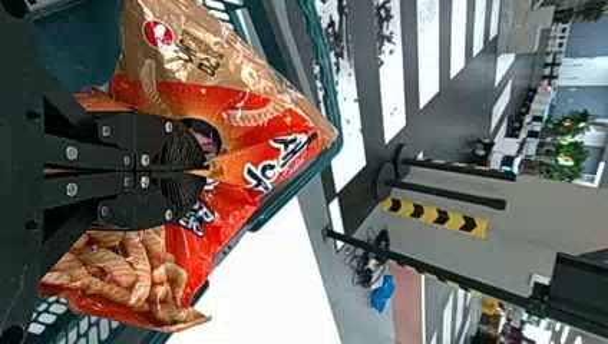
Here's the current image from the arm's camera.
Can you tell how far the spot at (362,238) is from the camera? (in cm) About 247.0 cm.
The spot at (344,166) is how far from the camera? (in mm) About 2094 mm.
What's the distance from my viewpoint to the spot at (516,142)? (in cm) About 508.4 cm.
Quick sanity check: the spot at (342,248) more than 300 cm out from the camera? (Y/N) N.
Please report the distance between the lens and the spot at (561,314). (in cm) About 127.3 cm.
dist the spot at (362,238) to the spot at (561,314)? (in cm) About 134.1 cm.
